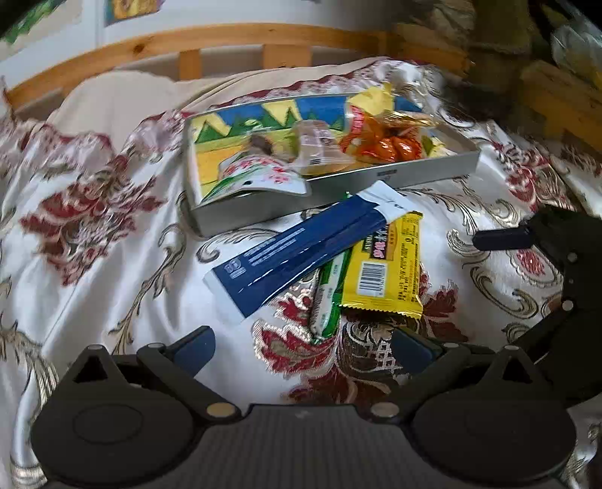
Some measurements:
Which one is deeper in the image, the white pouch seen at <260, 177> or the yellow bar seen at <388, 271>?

the white pouch

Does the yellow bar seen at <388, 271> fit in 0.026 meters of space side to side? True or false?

false

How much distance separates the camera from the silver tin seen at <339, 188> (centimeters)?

approx. 24.2 centimeters

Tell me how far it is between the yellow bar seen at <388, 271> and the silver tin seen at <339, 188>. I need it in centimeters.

approx. 10.0 centimeters

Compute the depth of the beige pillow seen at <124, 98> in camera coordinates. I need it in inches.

approx. 13.3 inches

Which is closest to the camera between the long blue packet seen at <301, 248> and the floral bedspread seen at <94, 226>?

the long blue packet

